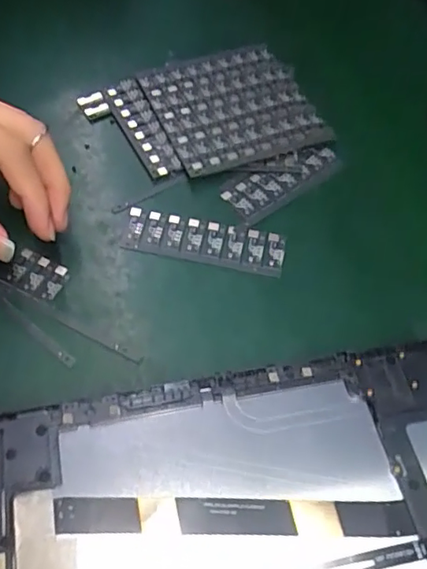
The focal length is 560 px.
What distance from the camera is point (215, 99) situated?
404mm

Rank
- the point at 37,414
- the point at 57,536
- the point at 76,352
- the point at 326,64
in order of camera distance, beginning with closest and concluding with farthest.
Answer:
the point at 57,536 < the point at 37,414 < the point at 76,352 < the point at 326,64

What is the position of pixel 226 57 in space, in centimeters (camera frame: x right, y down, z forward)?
(1.0, -17.6, 43.4)

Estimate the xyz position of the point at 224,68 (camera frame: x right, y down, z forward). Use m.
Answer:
(0.008, -0.165, 0.429)

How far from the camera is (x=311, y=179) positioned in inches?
14.64

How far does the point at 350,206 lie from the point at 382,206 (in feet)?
0.068

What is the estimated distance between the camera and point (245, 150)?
37.5cm

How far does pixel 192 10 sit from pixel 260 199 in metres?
0.589

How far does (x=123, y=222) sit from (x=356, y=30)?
697mm

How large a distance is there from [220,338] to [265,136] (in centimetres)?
15.4

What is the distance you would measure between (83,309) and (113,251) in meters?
0.044

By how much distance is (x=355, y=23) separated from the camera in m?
0.868

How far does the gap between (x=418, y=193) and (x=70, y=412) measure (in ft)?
0.830

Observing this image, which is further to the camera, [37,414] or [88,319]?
[88,319]

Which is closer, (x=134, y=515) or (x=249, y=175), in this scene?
(x=134, y=515)

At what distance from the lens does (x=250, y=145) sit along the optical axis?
1.234ft

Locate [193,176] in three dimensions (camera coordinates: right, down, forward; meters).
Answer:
(-0.013, -0.071, 0.367)

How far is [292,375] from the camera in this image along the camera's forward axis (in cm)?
26.9

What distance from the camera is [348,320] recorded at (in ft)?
1.045

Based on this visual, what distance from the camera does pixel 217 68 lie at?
0.425 m

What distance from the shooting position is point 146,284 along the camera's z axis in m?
0.324

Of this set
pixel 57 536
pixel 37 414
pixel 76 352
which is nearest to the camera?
pixel 57 536

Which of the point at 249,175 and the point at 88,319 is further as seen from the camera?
the point at 249,175
